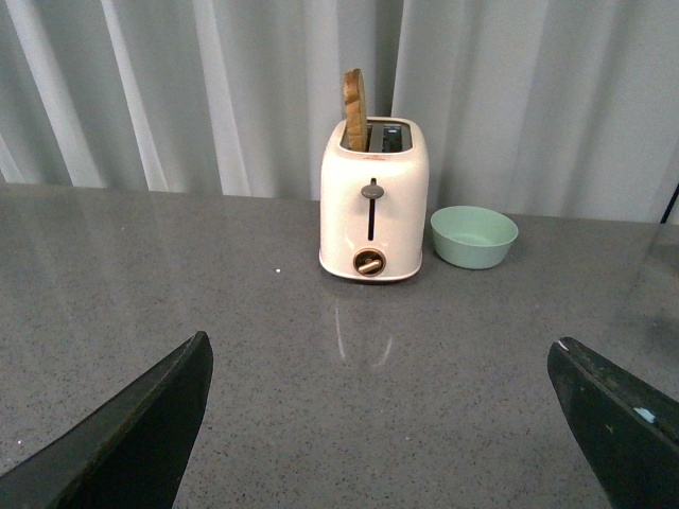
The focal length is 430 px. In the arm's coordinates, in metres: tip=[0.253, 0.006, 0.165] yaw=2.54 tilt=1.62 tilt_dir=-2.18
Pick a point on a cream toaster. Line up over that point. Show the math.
Cream toaster: at (373, 190)
Where the gripper would land: below the picture
Gap right in the picture ≈ 0.033 m
Gap up in the picture ≈ 0.354 m
Picture right, in the arm's axes = (cos(yaw), sin(yaw)) = (cos(2.54), sin(2.54)) = (-0.824, 0.566)
Picture up, in the arm's axes = (-sin(yaw), cos(yaw)) = (-0.566, -0.824)
Move = gap right × picture right + gap up × picture up = 0.033 × (-0.824, 0.566) + 0.354 × (-0.566, -0.824) = (-0.228, -0.273) m
Target = tip + move = (0.253, 0.006) + (-0.228, -0.273) = (0.025, -0.267) m
Length of the move = √((-0.228)² + (-0.273)²) = 0.356 m
Already lined up (within 0.02 m)? 0.356 ≥ 0.02, so no
